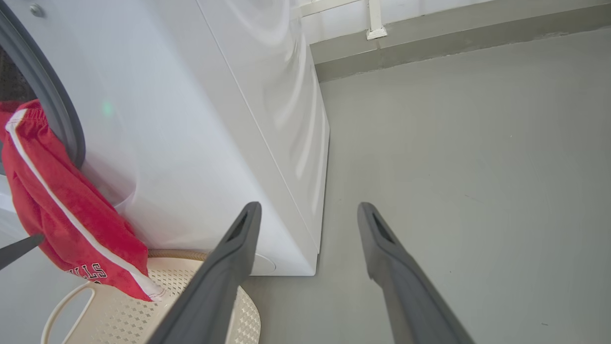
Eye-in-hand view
Out of the washing machine near <208, 116> and the wall skirting near <430, 46>, which is closer in?

washing machine

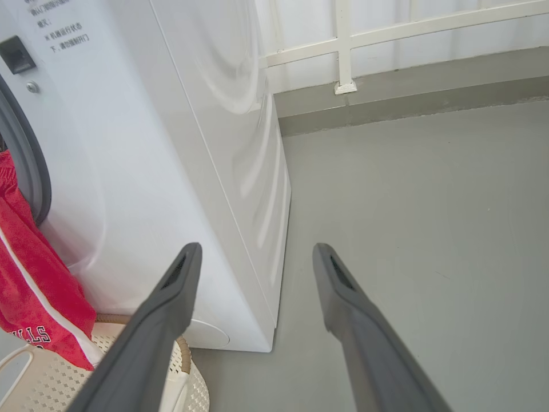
Out of the white railing near <341, 45> and the surface at <228, 288>, which is closer in?

surface at <228, 288>

